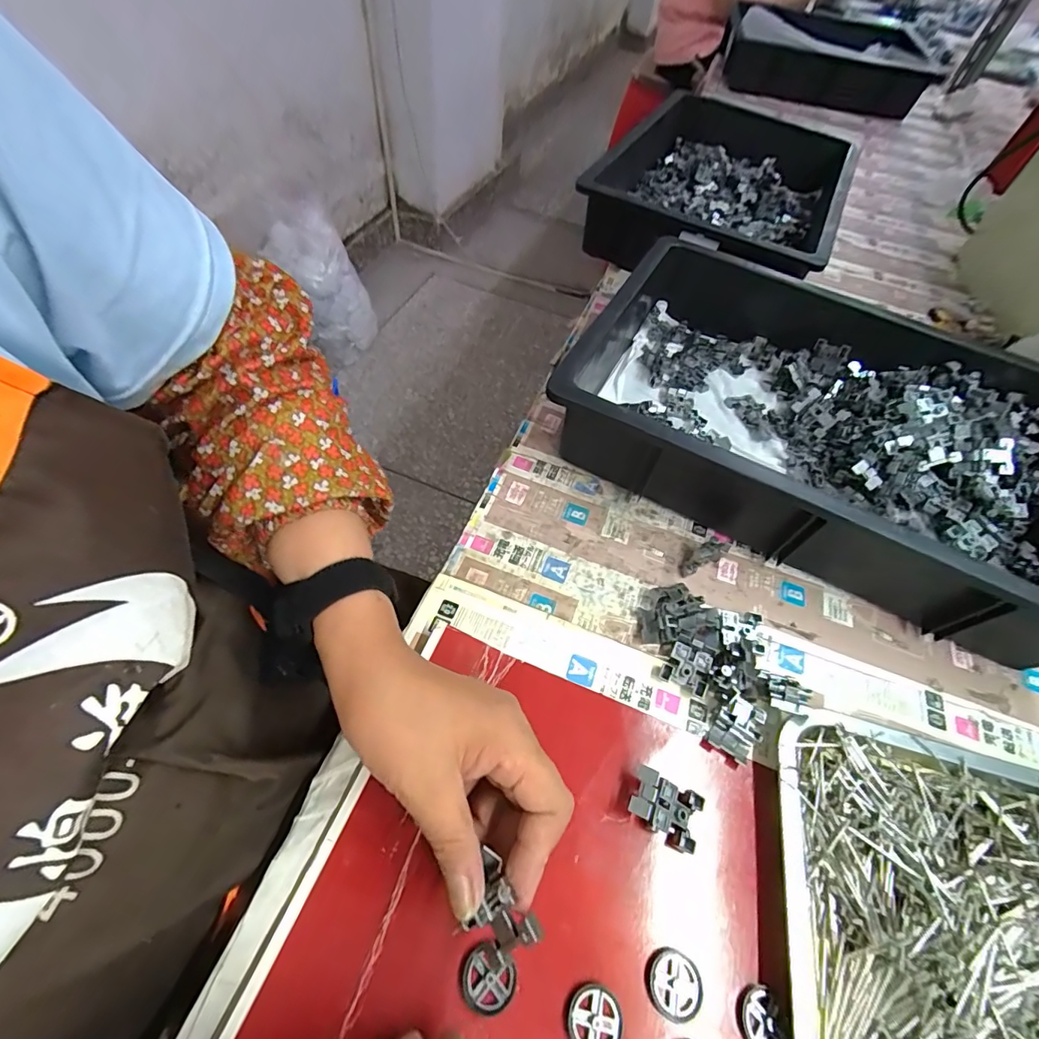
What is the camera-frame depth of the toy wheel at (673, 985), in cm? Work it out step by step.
Edges: (673, 948), (673, 1023)
Real size parallel to the image plane ~ 3.9 cm
Size in the image = 1023 - 948 = 75 px
Focal length ~ 480 px
Distance = focal length * real size / size in the image = 480 * 3.9 / 75 = 25.0 cm
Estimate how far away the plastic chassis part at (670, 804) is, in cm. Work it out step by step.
Edges: (632, 773), (701, 811)
Real size parallel to the image plane ~ 4.7 cm
Size in the image = sqrt((701 - 632)**2 + (811 - 773)**2) = 79 px
Distance = focal length * real size / size in the image = 480 * 4.7 / 79 = 28.6 cm
